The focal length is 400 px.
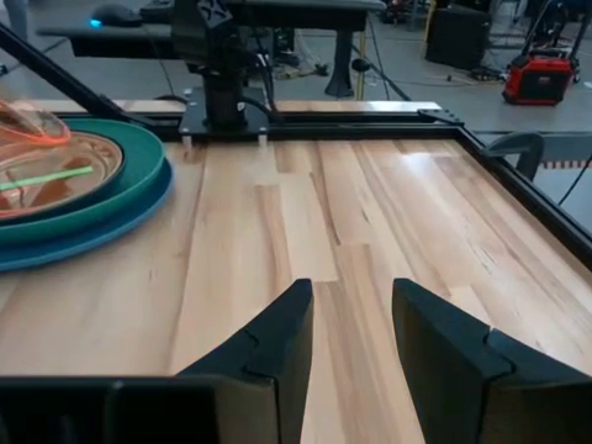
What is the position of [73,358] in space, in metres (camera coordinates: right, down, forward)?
(-0.154, 0.095, 0.285)

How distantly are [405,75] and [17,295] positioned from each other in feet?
12.165

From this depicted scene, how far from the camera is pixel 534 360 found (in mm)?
61

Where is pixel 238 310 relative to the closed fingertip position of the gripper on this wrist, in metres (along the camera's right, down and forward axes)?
(-0.063, 0.052, 0.216)

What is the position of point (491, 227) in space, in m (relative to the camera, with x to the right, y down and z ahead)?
(0.214, 0.006, 0.423)

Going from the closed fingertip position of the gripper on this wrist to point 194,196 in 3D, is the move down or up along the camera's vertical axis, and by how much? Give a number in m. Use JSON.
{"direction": "up", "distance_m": 0.048}

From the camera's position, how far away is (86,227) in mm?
376

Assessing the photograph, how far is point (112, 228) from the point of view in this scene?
37.8 cm

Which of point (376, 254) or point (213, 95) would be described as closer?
point (376, 254)

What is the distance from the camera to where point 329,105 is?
68.5 cm

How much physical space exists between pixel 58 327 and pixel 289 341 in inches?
11.88

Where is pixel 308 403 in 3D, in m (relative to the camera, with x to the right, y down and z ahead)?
(0.009, 0.118, 0.259)

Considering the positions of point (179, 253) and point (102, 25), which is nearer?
point (179, 253)

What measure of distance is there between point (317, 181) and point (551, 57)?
3399mm

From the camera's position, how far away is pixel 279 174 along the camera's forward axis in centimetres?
50.9

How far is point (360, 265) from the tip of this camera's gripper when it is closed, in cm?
26.6

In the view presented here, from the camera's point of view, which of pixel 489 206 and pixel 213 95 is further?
pixel 213 95

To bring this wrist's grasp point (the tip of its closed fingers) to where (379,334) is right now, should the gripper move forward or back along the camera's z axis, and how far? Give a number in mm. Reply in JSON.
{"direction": "forward", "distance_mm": 197}

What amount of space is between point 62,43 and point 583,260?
105.0cm

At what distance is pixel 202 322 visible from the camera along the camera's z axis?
0.313m

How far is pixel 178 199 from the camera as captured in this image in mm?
458

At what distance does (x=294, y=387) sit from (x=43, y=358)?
28.3cm

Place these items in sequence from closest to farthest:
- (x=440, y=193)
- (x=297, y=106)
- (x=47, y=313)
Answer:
(x=47, y=313)
(x=440, y=193)
(x=297, y=106)

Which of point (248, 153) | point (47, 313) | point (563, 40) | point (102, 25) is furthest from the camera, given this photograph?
point (563, 40)

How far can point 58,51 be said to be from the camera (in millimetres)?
919

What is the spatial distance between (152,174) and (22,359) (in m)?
0.198

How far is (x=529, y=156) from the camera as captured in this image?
538 mm
